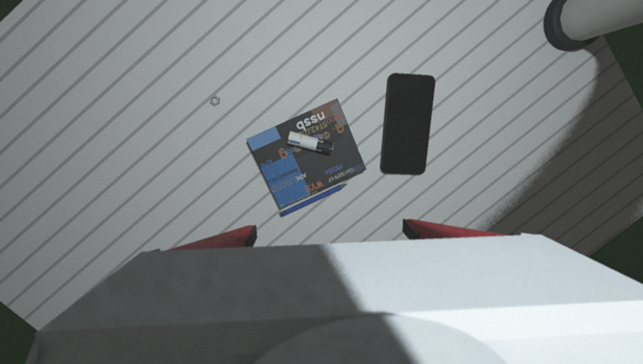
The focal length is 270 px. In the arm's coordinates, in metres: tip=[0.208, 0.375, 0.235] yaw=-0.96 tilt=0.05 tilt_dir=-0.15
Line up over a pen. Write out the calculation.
Pen: pixel (312, 200)
Where the gripper would land: (312, 169)
Offset right in the image ≈ -0.002 m
Offset up in the image ≈ -0.053 m
Image right, in the arm's axes = (cos(yaw), sin(yaw)) = (cos(-0.96), sin(-0.96)) = (0.574, -0.819)
Image up, in the arm's axes = (-sin(yaw), cos(yaw)) = (0.819, 0.574)
Move = offset right · image right + offset up · image up = -0.002 · (0.574, -0.819) + (-0.053) · (0.819, 0.574) = (-0.045, -0.029) m
Goal = tip + move = (0.208, 0.375) + (-0.045, -0.029) = (0.163, 0.346) m
Length of the move = √((-0.045)² + (-0.029)²) = 0.054 m
Lined up before the move (within 0.02 m)? 0.054 ≥ 0.02, so no
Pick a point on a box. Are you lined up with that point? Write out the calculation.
Box: pixel (305, 164)
Where the gripper would land: (312, 169)
Offset right in the image ≈ -0.011 m
Offset up in the image ≈ 0.007 m
Image right, in the arm's axes = (cos(yaw), sin(yaw)) = (cos(-0.96), sin(-0.96)) = (0.574, -0.819)
Image up, in the arm's axes = (-sin(yaw), cos(yaw)) = (0.819, 0.574)
Move = offset right · image right + offset up · image up = -0.011 · (0.574, -0.819) + 0.007 · (0.819, 0.574) = (-0.001, 0.013) m
Goal = tip + move = (0.208, 0.375) + (-0.001, 0.013) = (0.207, 0.388) m
Length of the move = √((-0.001)² + 0.013²) = 0.013 m
Lined up (within 0.02 m)? 0.013 < 0.02, so yes
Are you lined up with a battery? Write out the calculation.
Battery: pixel (310, 142)
Where the gripper would land: (312, 169)
Offset right in the image ≈ -0.002 m
Offset up in the image ≈ 0.041 m
Image right, in the arm's axes = (cos(yaw), sin(yaw)) = (cos(-0.96), sin(-0.96)) = (0.574, -0.819)
Image up, in the arm's axes = (-sin(yaw), cos(yaw)) = (0.819, 0.574)
Move = offset right · image right + offset up · image up = -0.002 · (0.574, -0.819) + 0.041 · (0.819, 0.574) = (0.032, 0.025) m
Goal = tip + move = (0.208, 0.375) + (0.032, 0.025) = (0.240, 0.400) m
Length of the move = √(0.032² + 0.025²) = 0.041 m
Lined up (within 0.02 m)? 0.041 ≥ 0.02, so no
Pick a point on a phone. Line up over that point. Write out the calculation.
Phone: pixel (406, 123)
Where the gripper would land: (312, 169)
Offset right in the image ≈ 0.152 m
Offset up in the image ≈ 0.065 m
Image right, in the arm's axes = (cos(yaw), sin(yaw)) = (cos(-0.96), sin(-0.96)) = (0.574, -0.819)
Image up, in the arm's axes = (-sin(yaw), cos(yaw)) = (0.819, 0.574)
Move = offset right · image right + offset up · image up = 0.152 · (0.574, -0.819) + 0.065 · (0.819, 0.574) = (0.140, -0.087) m
Goal = tip + move = (0.208, 0.375) + (0.140, -0.087) = (0.348, 0.288) m
Length of the move = √(0.140² + (-0.087)²) = 0.165 m
Lined up before the move (within 0.02 m)? 0.165 ≥ 0.02, so no
